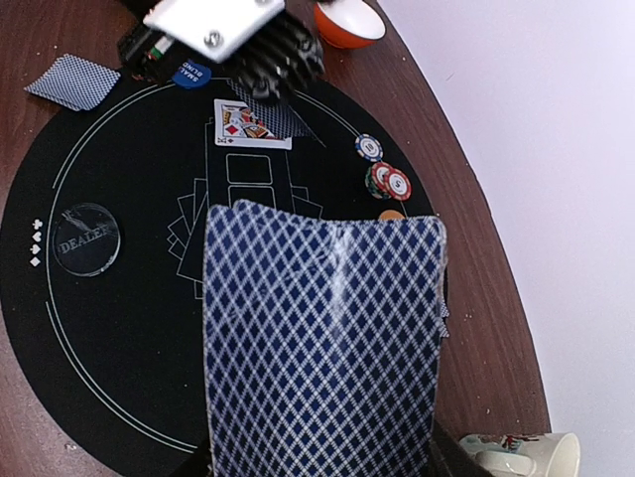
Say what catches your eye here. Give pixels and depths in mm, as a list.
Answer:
- blue-backed deck [322, 339]: 68 mm
- mug [521, 458]: 221 mm

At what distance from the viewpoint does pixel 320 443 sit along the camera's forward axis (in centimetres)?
6.5

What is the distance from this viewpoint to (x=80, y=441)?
180 mm

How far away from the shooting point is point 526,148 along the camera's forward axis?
44.1 centimetres

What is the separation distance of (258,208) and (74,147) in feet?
0.950

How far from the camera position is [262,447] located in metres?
0.062

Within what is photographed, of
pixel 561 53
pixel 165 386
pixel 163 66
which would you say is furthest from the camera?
pixel 561 53

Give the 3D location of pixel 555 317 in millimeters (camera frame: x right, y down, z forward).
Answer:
(369, 129, 434)

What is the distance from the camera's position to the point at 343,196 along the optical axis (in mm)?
368

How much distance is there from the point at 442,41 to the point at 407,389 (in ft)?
2.046

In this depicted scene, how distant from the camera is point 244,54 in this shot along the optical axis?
4.31 inches

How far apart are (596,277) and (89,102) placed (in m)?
0.666

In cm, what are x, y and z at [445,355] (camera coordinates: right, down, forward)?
(14.8, 14.2, 36.8)

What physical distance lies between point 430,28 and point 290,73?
0.571 metres

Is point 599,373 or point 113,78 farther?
point 599,373

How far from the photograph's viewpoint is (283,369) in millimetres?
67

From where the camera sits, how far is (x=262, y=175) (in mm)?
330

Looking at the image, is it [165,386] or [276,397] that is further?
[165,386]
